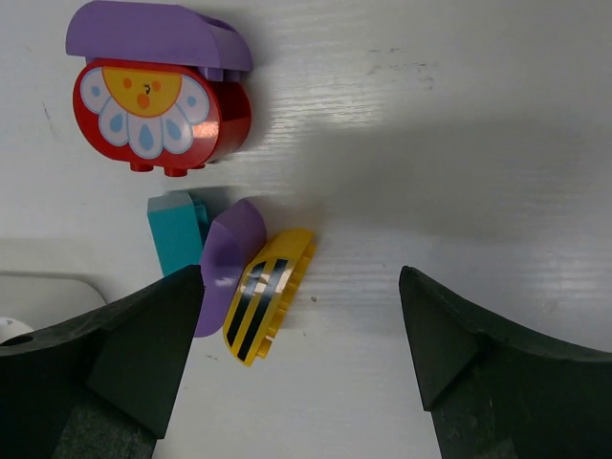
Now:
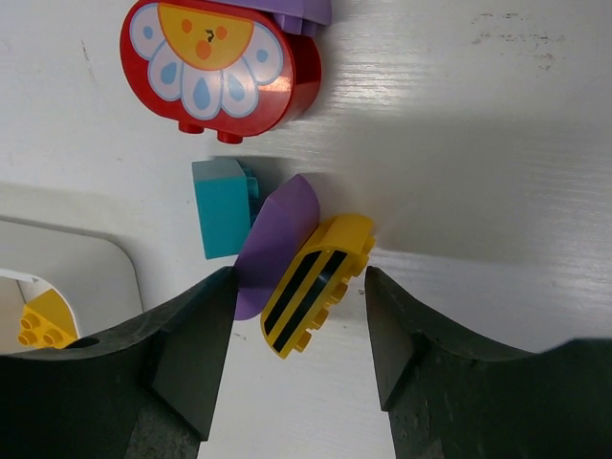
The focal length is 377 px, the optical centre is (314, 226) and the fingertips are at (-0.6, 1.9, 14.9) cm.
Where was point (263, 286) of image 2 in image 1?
[221, 301]
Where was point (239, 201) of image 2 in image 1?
[190, 227]
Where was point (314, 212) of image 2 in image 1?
[260, 231]
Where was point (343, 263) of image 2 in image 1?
[286, 269]
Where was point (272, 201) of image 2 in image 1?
[217, 223]
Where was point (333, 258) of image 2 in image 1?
[277, 266]
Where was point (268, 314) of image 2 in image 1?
[228, 326]
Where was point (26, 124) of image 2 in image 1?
out of view
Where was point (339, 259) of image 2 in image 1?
[282, 266]
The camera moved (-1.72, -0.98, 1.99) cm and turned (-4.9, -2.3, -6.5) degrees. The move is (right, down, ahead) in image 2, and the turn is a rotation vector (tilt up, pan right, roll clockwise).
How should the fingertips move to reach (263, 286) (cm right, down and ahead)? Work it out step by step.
In image 1: (221, 301)
Lens distortion: small
Without the rotation = (221, 301) rotated by (4.9, 2.3, 6.5) degrees = (232, 258)
Shift in x = 232 − 263 = -31 px
Pixels from centre = 232 − 314 = -82 px
Depth = (focal length × move right − pixels from centre × move ahead) / shift = (377 × (-1.72) − (-82) × 1.99) / (-31) = (-648.44 − (-163.18)) / (-31) = -485.26 / (-31) = 15.7 cm
Right of the camera = (x − centre x) × depth / focal length = (263 − 314) × 15.7 / 377 = -2.1 cm
Down from the camera = (y − centre y) × depth / focal length = (286 − 226) × 15.7 / 377 = 2.5 cm
From the fingertips = (right, down, depth) − fingertips = (-2.1, 2.5, 15.7) − (-0.6, 1.9, 14.9) = (-1.5, 0.6, 0.8) cm
Would the fingertips close on that exact spot? yes
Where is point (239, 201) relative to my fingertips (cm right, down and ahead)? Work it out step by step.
In image 1: (190, 227)
Lens distortion: small
Without the rotation = (190, 227) rotated by (4.9, 2.3, 6.5) degrees = (208, 182)
Shift in x = 208 − 239 = -31 px
Pixels from centre = 208 − 314 = -106 px
Depth = (focal length × move right − pixels from centre × move ahead) / shift = (377 × (-1.72) − (-106) × 1.99) / (-31) = (-648.44 − (-210.94)) / (-31) = -437.5 / (-31) = 14.1 cm
Right of the camera = (x − centre x) × depth / focal length = (239 − 314) × 14.1 / 377 = -2.8 cm
Down from the camera = (y − centre y) × depth / focal length = (201 − 226) × 14.1 / 377 = -0.9 cm
From the fingertips = (right, down, depth) − fingertips = (-2.8, -0.9, 14.1) − (-0.6, 1.9, 14.9) = (-2.2, -2.8, -0.8) cm
Would the fingertips close on that exact spot? no
